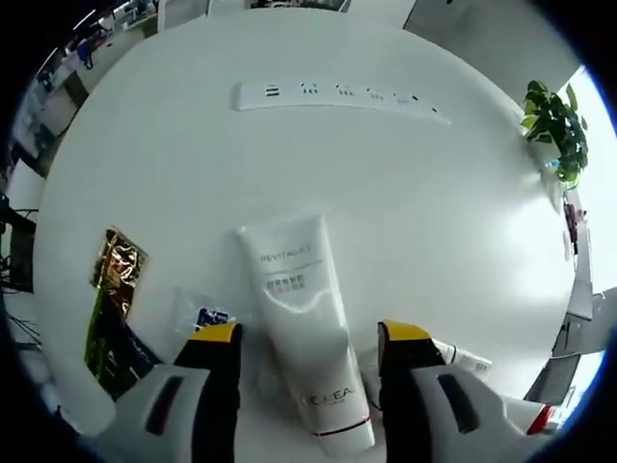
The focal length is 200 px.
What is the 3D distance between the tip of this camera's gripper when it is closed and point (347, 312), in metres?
0.03

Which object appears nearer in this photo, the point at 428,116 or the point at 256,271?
the point at 256,271

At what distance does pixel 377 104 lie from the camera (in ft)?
0.65

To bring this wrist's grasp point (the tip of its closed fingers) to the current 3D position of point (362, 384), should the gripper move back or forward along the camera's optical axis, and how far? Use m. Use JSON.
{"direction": "back", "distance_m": 0.024}

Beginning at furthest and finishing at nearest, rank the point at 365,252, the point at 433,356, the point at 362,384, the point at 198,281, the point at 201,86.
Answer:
the point at 201,86 > the point at 365,252 > the point at 198,281 > the point at 362,384 > the point at 433,356

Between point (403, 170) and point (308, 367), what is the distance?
0.592ft

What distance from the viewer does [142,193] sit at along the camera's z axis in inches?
5.25

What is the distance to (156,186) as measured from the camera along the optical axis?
5.40 inches

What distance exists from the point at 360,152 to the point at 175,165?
168mm

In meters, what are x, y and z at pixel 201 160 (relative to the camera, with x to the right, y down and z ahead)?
(-0.095, -0.061, 0.149)

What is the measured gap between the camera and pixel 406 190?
16.8cm

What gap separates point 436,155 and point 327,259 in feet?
0.59

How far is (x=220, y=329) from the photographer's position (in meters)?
0.09

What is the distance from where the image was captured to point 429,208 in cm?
16.7

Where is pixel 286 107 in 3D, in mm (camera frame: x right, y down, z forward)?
(-26, -125, 177)

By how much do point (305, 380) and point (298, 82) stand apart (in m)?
0.28

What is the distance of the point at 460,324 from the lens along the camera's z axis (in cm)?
14.1

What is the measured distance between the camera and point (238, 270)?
0.429 ft

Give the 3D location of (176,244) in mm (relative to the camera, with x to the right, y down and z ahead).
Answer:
(-101, 10, 128)

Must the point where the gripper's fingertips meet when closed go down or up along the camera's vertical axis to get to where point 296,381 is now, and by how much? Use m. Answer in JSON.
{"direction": "down", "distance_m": 0.040}

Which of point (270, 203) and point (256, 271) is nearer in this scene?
point (256, 271)

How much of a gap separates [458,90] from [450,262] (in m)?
0.43

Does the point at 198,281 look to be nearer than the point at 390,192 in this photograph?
Yes

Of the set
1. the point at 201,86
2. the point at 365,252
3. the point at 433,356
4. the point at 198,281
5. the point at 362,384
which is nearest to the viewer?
the point at 433,356

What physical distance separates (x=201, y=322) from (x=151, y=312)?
0.152 ft

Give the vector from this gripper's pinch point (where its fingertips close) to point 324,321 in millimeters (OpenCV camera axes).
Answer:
(10, 2, -14)

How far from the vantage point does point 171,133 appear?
15.3cm
